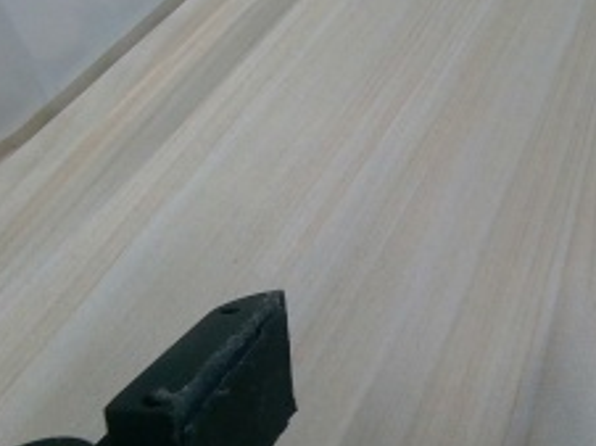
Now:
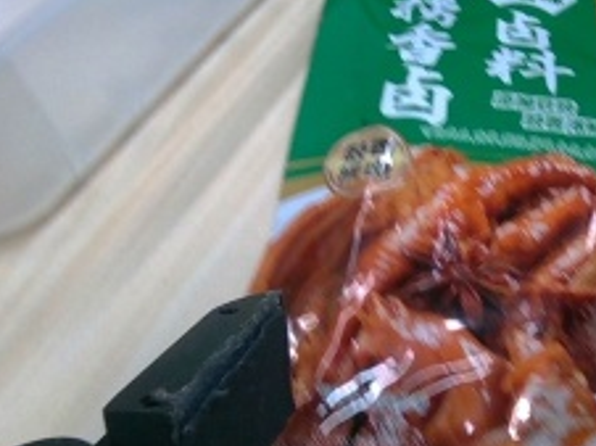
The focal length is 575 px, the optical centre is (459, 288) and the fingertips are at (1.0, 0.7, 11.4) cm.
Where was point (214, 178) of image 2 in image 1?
[191, 114]
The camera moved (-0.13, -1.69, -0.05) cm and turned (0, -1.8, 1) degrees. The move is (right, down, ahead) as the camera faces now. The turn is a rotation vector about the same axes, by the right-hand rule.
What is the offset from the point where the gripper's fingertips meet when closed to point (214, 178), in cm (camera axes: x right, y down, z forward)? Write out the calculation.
In image 1: (191, 114)
Lens distortion: small
Without the rotation = (191, 114) rotated by (0, 1.8, -1) degrees = (210, 121)
Shift in y = 121 - 178 = -57 px
Pixels from centre = 121 - 288 = -167 px
Depth = (focal length * move down - pixels from centre * move ahead) / shift = (575 * (-1.69) - (-167) * (-0.05)) / (-57) = (-971.75 - 8.35) / (-57) = -980.1 / (-57) = 17.2 cm
Right of the camera = (x - centre x) * depth / focal length = (214 - 459) * 17.2 / 575 = -7.3 cm
Down from the camera = (y - centre y) * depth / focal length = (178 - 288) * 17.2 / 575 = -3.3 cm
Offset = (right, down, depth) - fingertips = (-7.3, -3.3, 17.2) - (1.0, 0.7, 11.4) = (-8.3, -4.0, 5.8) cm
Is that point where the fingertips would close? no
